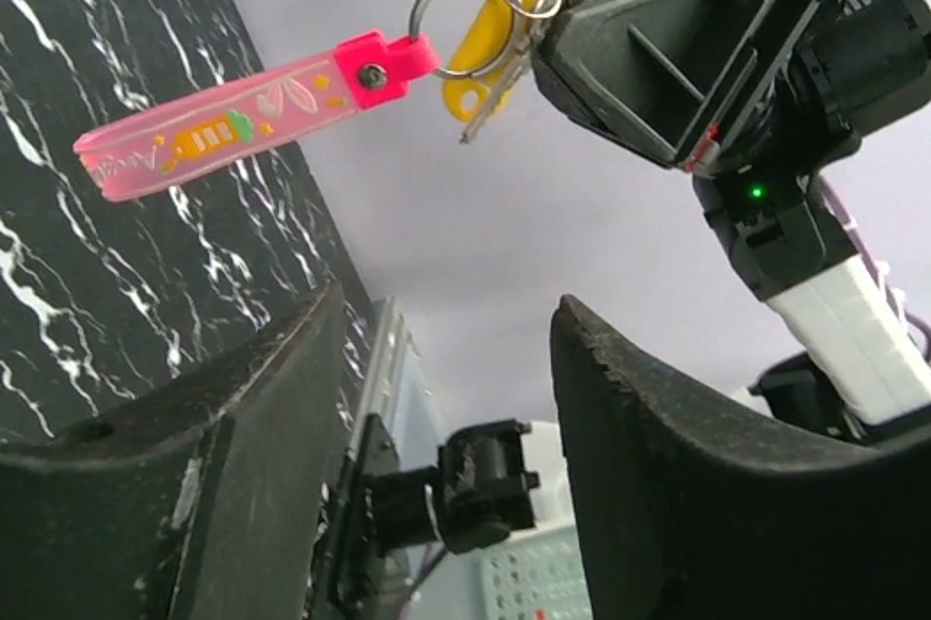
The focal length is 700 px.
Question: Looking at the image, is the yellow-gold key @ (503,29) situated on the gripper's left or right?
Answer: To center on the yellow-gold key @ (503,29), the arm must translate right.

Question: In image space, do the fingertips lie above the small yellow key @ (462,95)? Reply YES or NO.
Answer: NO.

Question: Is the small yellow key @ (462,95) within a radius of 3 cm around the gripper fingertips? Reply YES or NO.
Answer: NO

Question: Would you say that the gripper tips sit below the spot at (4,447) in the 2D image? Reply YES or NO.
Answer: NO.

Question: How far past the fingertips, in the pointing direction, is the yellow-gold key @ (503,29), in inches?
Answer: The forward offset of the yellow-gold key @ (503,29) from the gripper's fingertips along the gripper's pointing direction is 2.8 in.

